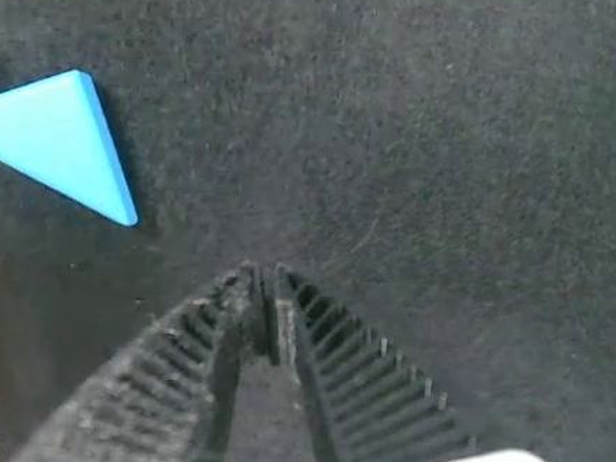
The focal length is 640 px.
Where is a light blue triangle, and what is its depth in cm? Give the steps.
Position in the image: (48, 137)
Edges: (28, 177), (83, 72)
Size in the image = sqrt((83 - 28)^2 + (177 - 72)^2) = 119 px
Actual size: about 2.5 cm
Depth = focal length * actual size / size in the image = 640 * 2.5 / 119 = 13.4 cm
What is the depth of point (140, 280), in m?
0.146
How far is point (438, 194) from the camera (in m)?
0.143
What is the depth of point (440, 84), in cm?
14.1
